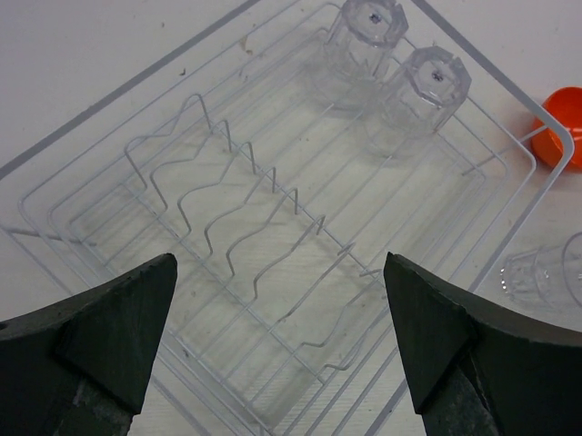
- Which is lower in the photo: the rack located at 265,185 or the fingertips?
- The fingertips.
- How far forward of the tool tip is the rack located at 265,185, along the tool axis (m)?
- 0.205 m.
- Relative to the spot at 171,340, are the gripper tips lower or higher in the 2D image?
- Higher.
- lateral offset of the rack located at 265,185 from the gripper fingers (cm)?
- 2.4 cm left.
